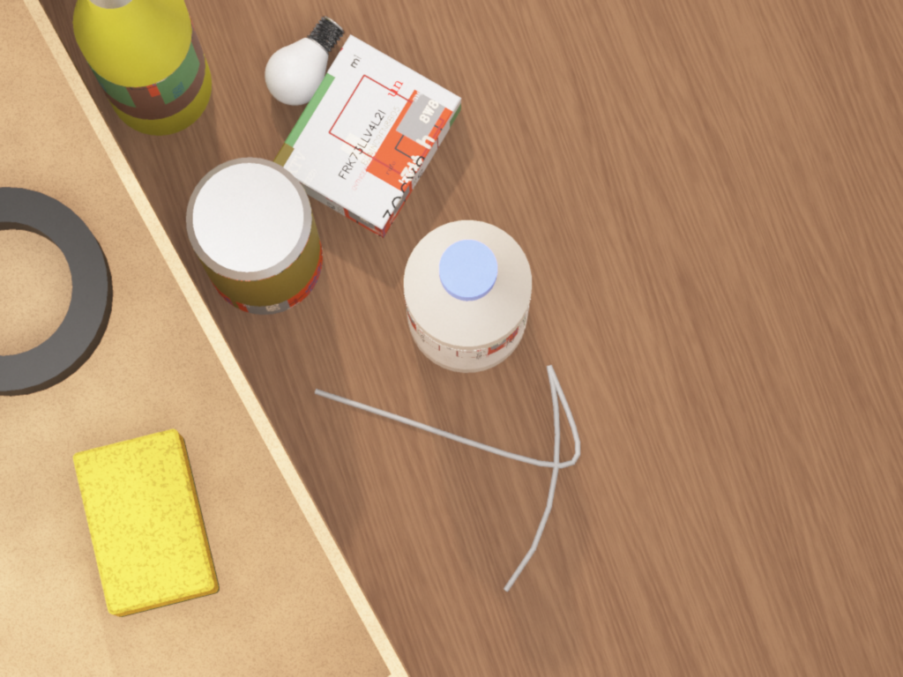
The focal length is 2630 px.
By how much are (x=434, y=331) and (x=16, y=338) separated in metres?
0.259

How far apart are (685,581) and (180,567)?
281mm

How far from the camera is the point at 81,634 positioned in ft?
4.806

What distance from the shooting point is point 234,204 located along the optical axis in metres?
1.379

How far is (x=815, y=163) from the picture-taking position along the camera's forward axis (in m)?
1.506

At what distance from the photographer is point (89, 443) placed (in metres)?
1.481

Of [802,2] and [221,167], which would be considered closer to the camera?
[221,167]

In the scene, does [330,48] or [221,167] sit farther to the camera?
[330,48]

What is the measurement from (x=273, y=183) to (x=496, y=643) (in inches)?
11.43

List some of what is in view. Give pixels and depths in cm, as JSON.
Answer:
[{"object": "bottle", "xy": [467, 295], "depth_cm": 134.6}]

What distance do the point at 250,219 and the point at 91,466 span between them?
0.173m

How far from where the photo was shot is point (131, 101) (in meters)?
1.431

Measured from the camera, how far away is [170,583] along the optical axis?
1432mm

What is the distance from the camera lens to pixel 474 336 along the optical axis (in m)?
1.382

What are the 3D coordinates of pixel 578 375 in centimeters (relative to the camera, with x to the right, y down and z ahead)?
(7.2, 2.1, 148.9)

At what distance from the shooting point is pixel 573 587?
4.826 ft

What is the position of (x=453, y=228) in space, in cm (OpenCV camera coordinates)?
(0.1, -5.8, 139.0)

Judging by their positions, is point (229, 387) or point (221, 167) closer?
point (221, 167)
